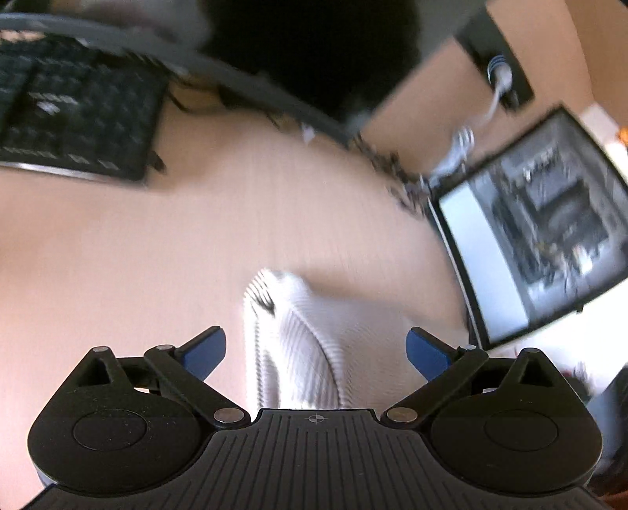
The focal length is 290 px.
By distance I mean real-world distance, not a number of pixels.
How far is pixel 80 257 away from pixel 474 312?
0.568m

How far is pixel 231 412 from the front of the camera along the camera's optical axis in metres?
0.062

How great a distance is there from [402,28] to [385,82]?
5.9cm

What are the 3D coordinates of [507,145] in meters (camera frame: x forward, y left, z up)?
(0.466, -0.389, 0.229)

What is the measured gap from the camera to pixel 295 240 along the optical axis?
310 mm

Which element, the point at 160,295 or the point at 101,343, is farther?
the point at 160,295

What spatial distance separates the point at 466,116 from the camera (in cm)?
48.5

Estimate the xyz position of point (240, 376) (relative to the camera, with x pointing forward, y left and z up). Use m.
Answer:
(0.201, 0.056, -0.088)

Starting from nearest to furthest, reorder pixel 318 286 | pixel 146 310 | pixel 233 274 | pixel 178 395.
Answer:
pixel 178 395 → pixel 146 310 → pixel 233 274 → pixel 318 286

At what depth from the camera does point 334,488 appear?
38 mm

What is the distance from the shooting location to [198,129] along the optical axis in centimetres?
29.4

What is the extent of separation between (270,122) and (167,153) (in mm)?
190

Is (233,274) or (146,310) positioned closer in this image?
(146,310)

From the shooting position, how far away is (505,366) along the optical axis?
74 mm

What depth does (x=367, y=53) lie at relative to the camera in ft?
0.684

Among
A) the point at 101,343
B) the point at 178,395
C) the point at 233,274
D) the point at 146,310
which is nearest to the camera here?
the point at 178,395

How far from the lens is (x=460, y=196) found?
553 millimetres

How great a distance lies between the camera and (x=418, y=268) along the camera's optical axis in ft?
1.515

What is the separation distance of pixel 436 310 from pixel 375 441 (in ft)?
1.418

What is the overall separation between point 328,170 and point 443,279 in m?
0.291

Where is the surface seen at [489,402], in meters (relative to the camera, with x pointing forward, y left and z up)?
(0.056, -0.043, -0.035)

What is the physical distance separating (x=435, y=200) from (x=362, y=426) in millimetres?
622
